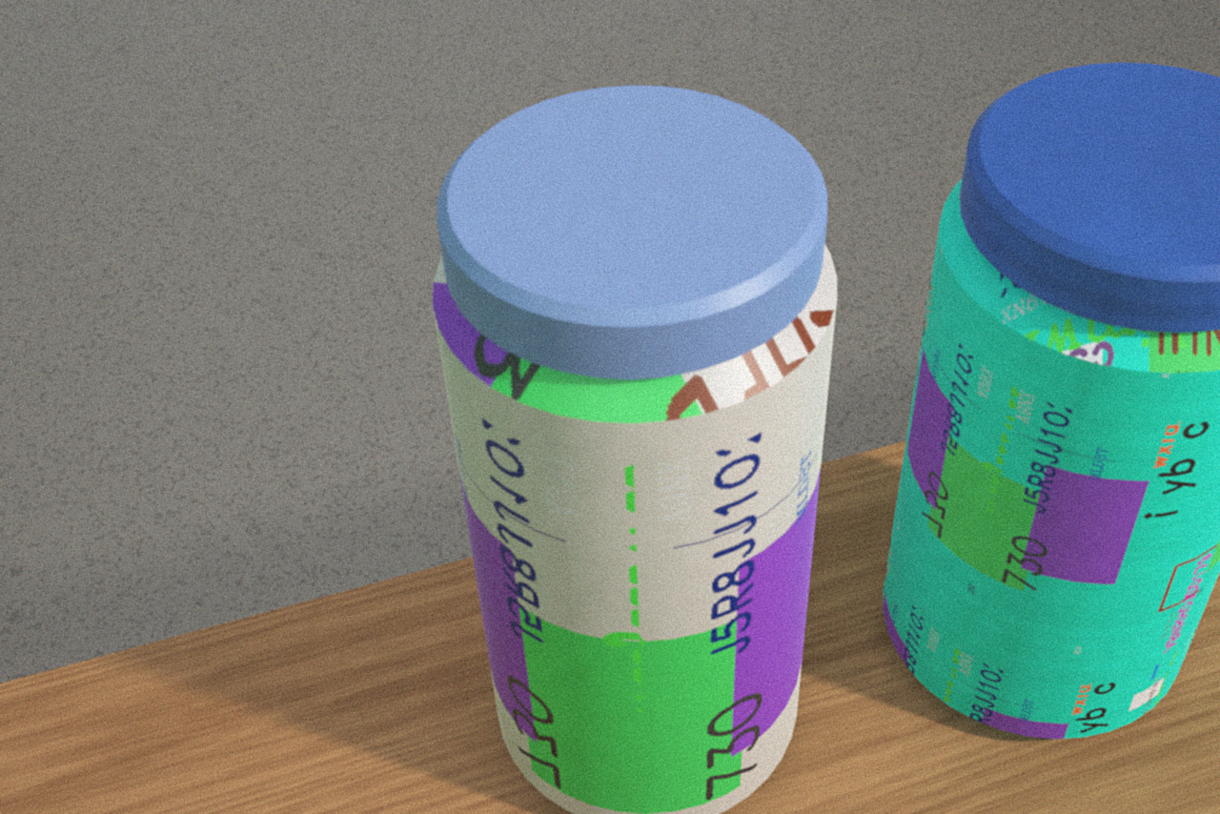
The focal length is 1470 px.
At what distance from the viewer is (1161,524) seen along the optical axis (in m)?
0.284

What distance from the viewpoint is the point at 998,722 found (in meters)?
0.338

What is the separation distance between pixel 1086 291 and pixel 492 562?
11.9 centimetres

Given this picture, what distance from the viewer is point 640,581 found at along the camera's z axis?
26.3 centimetres

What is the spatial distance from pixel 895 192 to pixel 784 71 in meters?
0.330

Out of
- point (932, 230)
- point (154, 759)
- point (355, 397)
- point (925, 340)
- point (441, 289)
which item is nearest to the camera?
point (441, 289)

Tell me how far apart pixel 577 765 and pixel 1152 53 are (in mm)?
2155

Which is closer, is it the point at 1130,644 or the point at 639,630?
the point at 639,630

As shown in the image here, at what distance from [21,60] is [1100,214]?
2347 mm

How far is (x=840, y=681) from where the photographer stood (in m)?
0.357

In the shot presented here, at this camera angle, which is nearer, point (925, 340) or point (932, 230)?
point (925, 340)

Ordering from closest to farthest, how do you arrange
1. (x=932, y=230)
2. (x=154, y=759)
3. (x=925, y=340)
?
(x=925, y=340) → (x=154, y=759) → (x=932, y=230)

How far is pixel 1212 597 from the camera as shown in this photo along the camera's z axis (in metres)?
0.371

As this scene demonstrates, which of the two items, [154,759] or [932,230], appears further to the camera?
[932,230]

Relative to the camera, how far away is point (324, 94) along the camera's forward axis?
2211 millimetres

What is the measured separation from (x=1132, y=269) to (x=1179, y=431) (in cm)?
3.7

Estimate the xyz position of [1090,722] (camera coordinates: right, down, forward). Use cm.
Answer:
(10.9, 7.1, 33.3)

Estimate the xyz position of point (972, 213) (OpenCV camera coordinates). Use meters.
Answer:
(0.066, -0.036, 0.269)

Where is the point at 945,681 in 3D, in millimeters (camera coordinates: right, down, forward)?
(78, 64, 340)

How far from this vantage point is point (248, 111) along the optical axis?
218.5 centimetres

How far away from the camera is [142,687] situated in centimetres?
36.3

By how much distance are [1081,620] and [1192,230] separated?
0.304 feet

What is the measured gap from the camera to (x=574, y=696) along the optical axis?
0.962 ft
